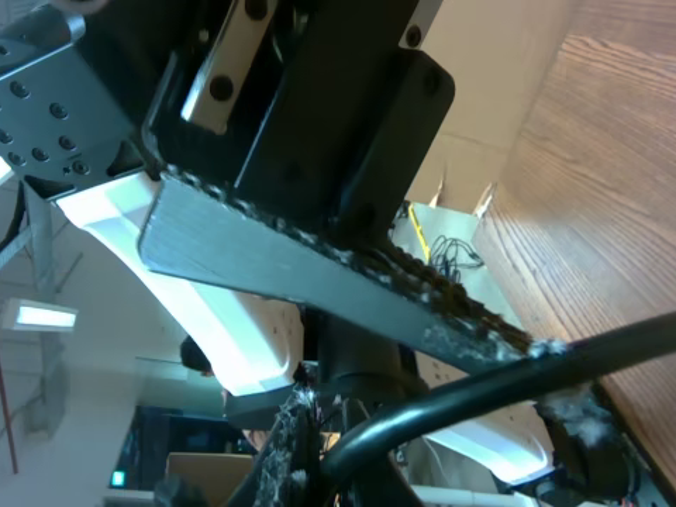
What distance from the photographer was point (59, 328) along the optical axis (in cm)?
374.7

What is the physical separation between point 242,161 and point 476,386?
0.080 meters

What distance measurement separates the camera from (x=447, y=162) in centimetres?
85.7

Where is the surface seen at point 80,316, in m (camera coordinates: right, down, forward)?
(-2.281, 0.556, 4.036)

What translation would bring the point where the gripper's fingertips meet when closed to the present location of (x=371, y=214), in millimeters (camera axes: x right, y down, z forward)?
(10, -45, 34)

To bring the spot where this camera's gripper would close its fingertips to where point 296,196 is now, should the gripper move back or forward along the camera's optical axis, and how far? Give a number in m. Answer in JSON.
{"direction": "forward", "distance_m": 0.031}

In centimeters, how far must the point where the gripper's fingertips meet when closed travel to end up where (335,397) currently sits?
20.9

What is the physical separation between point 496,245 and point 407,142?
30.50 inches

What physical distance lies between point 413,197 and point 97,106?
0.763m

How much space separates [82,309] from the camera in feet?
13.128

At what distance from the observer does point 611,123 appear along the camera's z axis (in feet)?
2.063

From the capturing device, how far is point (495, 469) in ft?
1.490

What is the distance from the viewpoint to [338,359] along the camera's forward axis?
31.0cm

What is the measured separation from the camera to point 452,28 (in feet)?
2.436

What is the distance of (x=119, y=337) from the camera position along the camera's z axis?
4201 mm

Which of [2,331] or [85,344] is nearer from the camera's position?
[2,331]

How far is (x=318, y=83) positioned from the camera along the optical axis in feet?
0.382

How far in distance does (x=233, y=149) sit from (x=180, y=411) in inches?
199.69

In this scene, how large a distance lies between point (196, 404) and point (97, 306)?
4.766ft

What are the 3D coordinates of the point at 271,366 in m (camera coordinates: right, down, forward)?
(-0.044, 0.075, 0.305)

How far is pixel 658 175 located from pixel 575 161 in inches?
6.04

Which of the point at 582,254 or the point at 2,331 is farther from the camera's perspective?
the point at 2,331

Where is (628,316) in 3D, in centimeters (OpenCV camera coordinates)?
(34.9, 7.5, 54.7)

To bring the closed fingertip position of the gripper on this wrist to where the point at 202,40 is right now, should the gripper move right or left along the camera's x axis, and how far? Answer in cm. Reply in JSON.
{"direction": "left", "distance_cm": 3.1}

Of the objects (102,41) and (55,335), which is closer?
(102,41)

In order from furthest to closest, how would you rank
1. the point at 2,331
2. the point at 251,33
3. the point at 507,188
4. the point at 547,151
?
1. the point at 2,331
2. the point at 507,188
3. the point at 547,151
4. the point at 251,33

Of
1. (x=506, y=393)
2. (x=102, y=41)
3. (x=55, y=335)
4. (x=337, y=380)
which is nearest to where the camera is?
(x=506, y=393)
